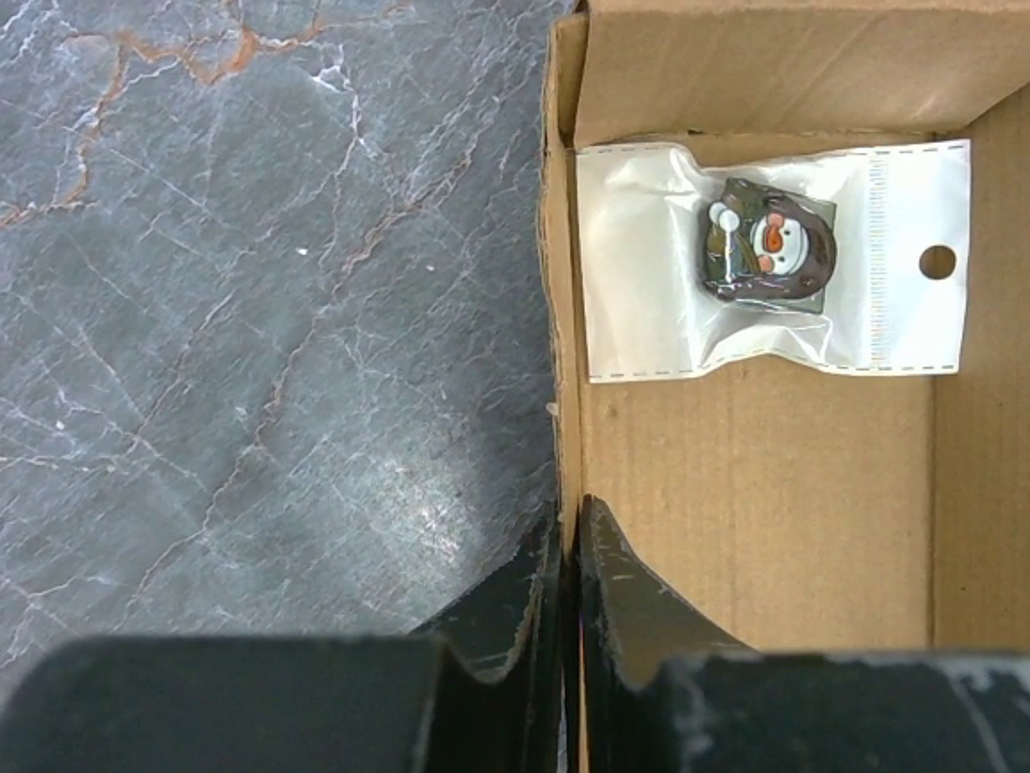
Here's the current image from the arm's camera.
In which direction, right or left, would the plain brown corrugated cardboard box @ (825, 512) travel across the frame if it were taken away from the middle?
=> right
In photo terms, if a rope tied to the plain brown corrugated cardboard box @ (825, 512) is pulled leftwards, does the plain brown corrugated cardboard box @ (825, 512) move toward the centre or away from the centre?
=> toward the centre
